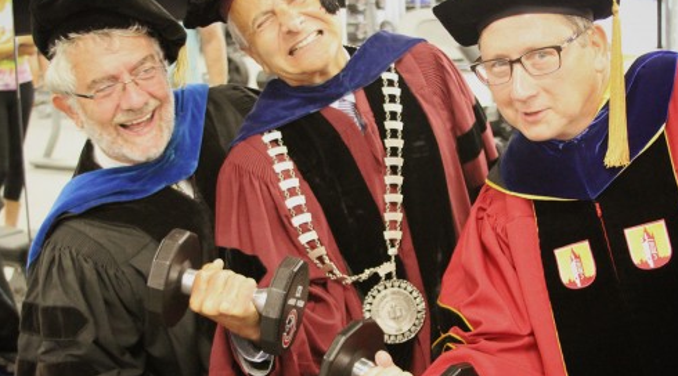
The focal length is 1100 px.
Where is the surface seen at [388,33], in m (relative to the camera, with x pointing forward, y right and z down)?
(3.01, 0.13, -0.42)

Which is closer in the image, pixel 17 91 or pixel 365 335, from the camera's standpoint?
pixel 365 335

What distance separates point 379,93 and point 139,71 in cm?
63

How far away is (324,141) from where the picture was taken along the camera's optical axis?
285 centimetres

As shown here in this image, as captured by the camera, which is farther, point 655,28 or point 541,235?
point 655,28

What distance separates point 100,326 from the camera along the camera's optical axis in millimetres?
2730

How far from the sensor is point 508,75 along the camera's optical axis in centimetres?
242

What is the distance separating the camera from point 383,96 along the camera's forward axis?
292 centimetres

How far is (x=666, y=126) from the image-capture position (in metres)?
2.43

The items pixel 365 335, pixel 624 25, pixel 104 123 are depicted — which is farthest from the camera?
pixel 624 25

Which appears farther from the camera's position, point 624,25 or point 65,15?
point 624,25

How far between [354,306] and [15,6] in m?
1.13

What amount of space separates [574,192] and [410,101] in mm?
624

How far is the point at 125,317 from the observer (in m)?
2.76

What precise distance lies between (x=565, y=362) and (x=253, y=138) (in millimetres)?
961

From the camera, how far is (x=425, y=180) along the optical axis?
9.65 feet

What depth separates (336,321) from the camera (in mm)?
2826

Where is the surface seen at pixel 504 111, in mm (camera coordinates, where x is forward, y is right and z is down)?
(2490, 374, -174)

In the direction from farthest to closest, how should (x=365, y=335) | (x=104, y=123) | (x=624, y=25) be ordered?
(x=624, y=25)
(x=104, y=123)
(x=365, y=335)

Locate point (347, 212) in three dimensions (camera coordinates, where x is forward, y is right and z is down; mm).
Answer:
(2857, 23, 63)

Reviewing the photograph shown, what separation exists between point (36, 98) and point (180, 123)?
360 millimetres

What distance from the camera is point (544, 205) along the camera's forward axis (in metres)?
2.51

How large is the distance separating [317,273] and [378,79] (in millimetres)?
543
